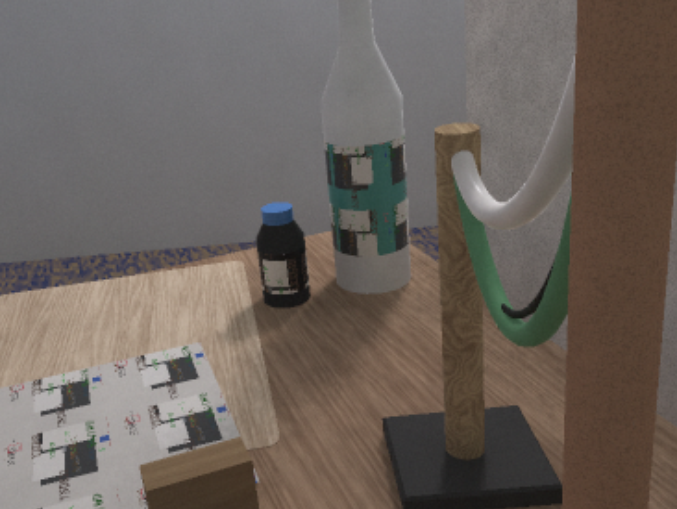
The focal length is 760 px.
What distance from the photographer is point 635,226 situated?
0.224 m

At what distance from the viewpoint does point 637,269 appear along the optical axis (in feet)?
0.750

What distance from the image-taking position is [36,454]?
0.550m

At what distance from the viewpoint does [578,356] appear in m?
0.248

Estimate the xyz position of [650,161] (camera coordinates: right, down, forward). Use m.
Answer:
(0.082, -0.025, 0.217)

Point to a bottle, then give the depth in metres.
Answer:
[282, 258], 0.727 metres

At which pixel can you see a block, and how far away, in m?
(200,491), 0.459 m

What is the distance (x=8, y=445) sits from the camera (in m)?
0.562

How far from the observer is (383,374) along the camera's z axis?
62.6 cm

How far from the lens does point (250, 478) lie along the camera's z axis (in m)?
0.470

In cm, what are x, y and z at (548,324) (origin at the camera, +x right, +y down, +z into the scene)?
(7.9, 2.7, 30.6)

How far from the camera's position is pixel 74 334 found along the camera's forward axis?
725 millimetres
